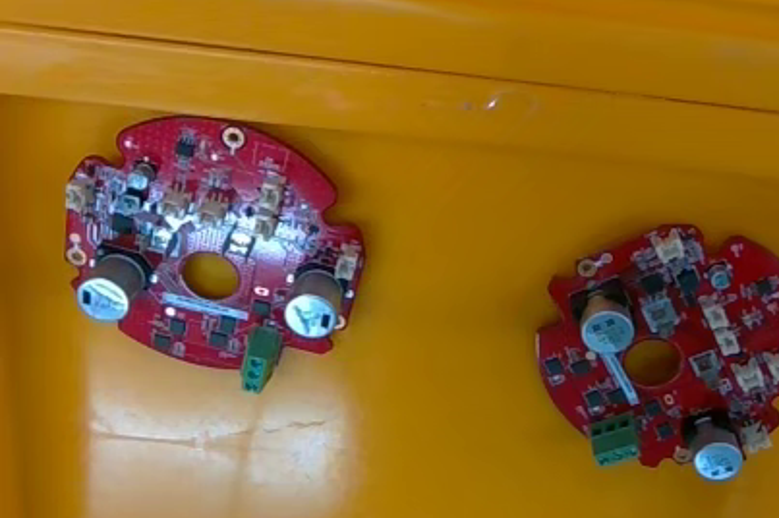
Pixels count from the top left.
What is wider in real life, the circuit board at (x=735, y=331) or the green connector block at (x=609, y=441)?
circuit board

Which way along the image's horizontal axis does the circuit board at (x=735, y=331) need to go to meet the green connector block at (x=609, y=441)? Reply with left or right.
left

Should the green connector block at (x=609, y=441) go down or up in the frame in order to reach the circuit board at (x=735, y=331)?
up

